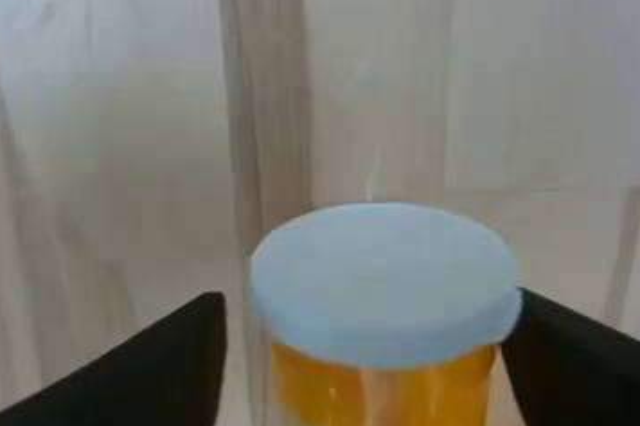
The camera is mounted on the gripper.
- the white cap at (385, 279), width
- approximately 3.9 centimeters
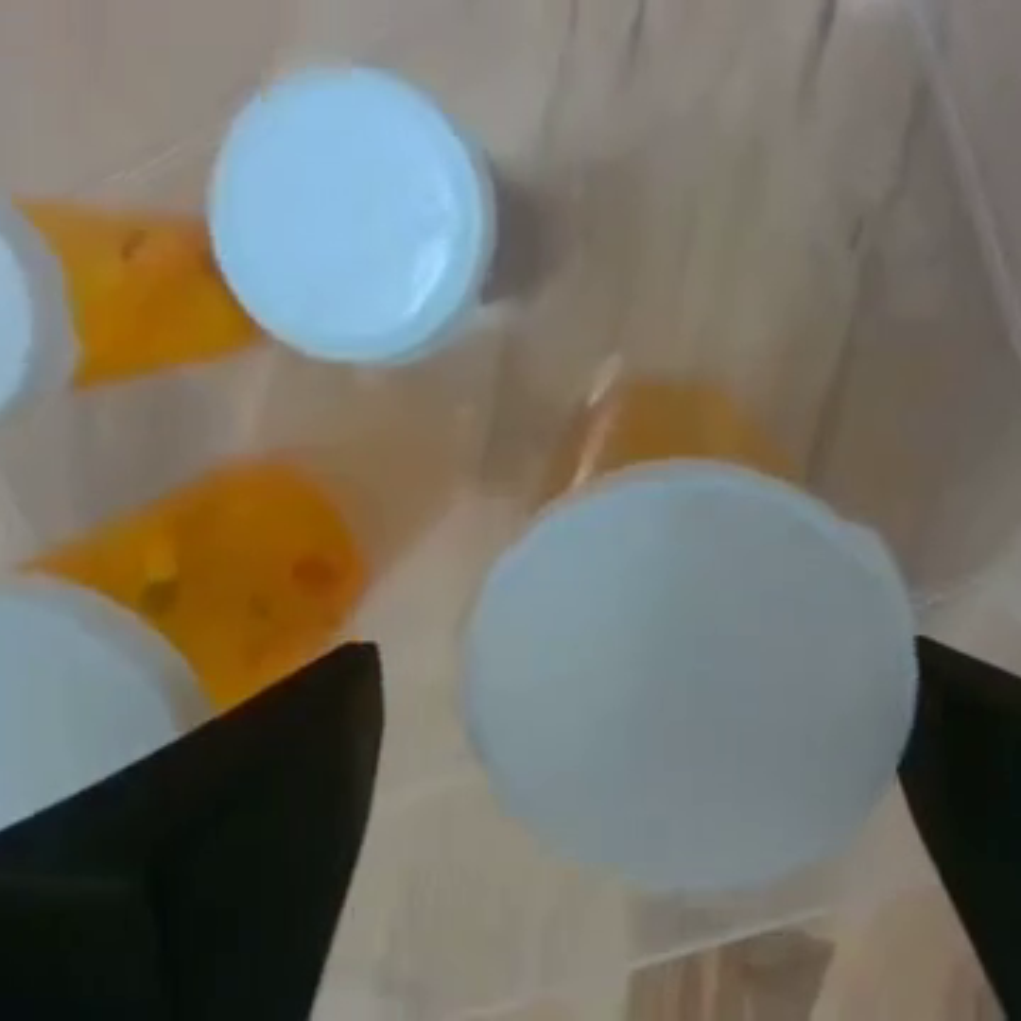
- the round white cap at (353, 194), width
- approximately 2.5 centimeters
